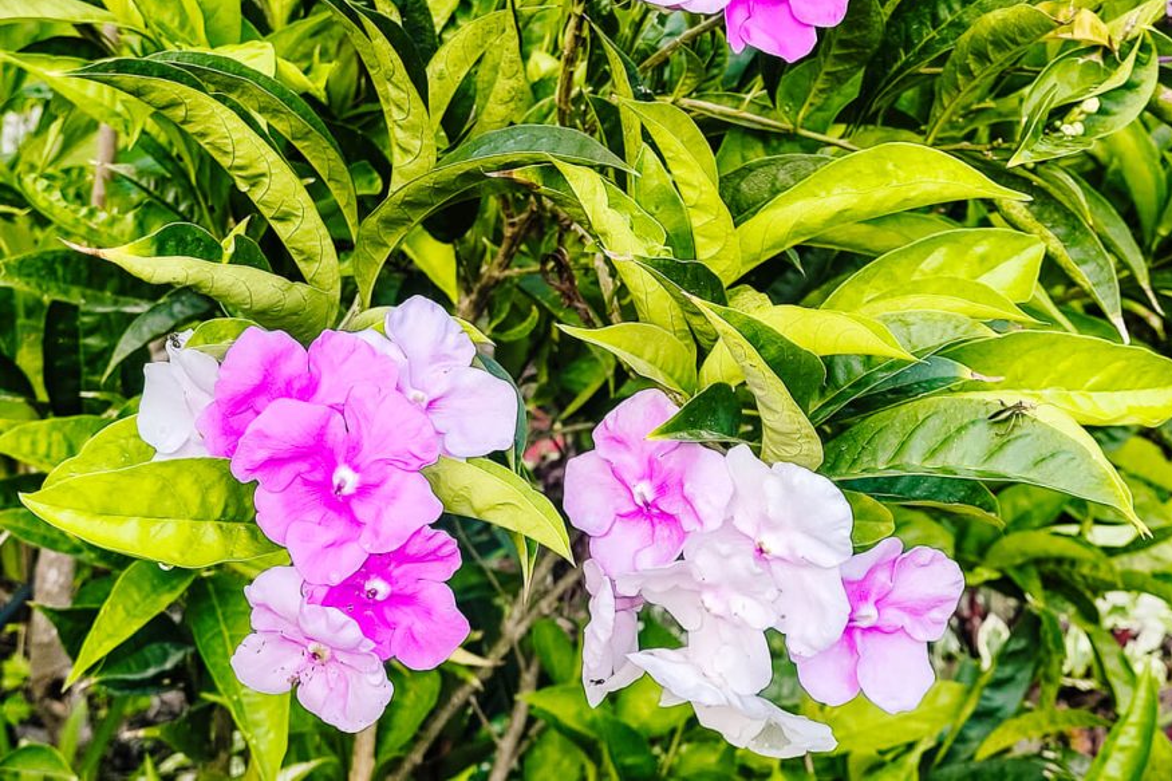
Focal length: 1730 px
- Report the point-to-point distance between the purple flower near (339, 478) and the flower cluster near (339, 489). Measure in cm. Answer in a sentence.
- They're about 0.3 centimeters apart.
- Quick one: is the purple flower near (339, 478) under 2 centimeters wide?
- No.
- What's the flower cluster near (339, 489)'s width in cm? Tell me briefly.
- 10.0 centimeters
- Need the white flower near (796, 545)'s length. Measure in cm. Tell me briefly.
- 5.6 centimeters, roughly.
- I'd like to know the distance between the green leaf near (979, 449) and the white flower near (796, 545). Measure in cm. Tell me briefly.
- approx 5.7 centimeters
